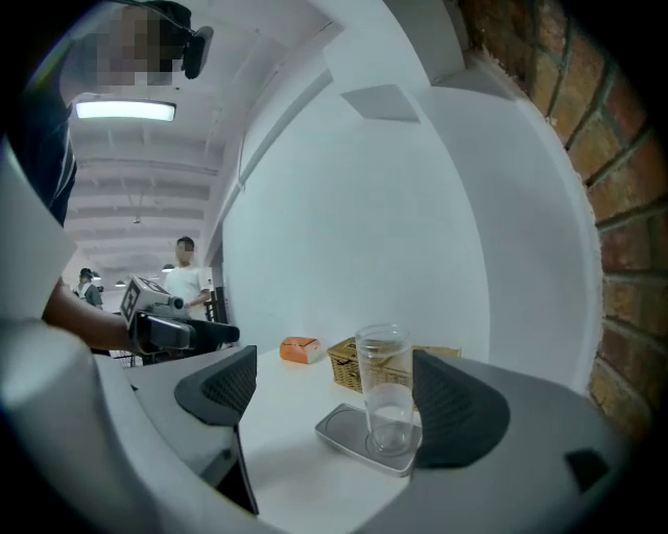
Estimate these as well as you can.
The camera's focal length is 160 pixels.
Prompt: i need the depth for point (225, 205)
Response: That's 1611 millimeters.

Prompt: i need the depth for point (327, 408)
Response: That's 292 millimeters.

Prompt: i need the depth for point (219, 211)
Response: That's 1860 millimeters.

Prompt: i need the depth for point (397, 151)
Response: That's 400 millimeters.

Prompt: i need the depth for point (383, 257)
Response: That's 455 millimeters.

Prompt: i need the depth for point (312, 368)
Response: That's 499 millimeters.

